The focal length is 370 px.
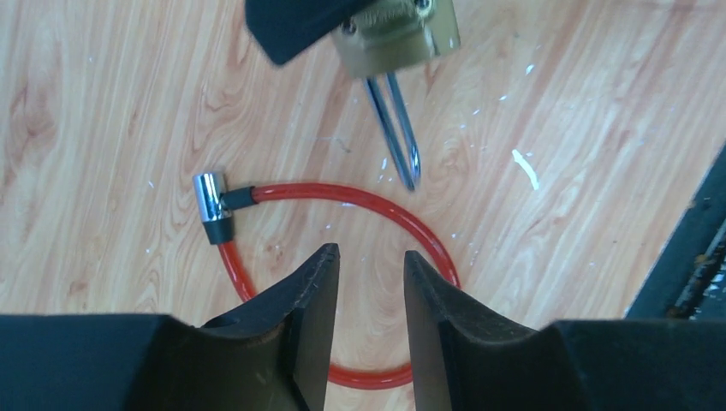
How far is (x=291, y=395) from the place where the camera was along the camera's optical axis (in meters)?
0.08

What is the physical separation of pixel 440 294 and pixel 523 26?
0.797 feet

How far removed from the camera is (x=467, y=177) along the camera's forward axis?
283 millimetres

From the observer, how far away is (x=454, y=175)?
28.5 centimetres

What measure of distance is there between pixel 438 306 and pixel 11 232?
0.49 metres

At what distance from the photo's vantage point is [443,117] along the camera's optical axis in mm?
280

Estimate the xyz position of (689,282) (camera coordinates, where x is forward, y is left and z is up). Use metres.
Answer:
(0.271, -0.237, -0.054)

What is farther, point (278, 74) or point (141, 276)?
point (141, 276)

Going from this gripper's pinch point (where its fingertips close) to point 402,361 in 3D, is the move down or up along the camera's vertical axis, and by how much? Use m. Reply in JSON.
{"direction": "down", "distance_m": 0.111}

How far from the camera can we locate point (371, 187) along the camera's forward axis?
0.30 m

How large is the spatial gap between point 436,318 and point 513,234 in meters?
0.23

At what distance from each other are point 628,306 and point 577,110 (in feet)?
0.49

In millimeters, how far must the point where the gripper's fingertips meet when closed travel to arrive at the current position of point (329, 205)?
164

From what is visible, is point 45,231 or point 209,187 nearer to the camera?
point 209,187

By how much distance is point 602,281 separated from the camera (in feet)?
0.90

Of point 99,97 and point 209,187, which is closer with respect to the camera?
point 209,187

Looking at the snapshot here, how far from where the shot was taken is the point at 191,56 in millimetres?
315

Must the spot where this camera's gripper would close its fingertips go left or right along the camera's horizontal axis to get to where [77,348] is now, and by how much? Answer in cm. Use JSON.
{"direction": "left", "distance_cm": 2.6}

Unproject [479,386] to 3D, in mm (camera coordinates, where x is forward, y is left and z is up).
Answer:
(55, -16, -27)

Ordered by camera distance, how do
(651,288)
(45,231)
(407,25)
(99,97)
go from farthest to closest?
(45,231)
(99,97)
(651,288)
(407,25)

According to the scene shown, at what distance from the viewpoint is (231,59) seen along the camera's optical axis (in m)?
0.31

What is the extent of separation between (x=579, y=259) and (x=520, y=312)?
59 millimetres

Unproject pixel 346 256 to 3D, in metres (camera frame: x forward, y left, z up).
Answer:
(0.311, 0.020, -0.040)

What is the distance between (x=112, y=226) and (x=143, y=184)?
2.25 inches

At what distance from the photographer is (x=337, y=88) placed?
0.962 ft

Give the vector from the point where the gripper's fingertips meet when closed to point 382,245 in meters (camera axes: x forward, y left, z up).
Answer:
(0.154, -0.011, -0.011)

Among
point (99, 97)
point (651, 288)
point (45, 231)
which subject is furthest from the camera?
point (45, 231)
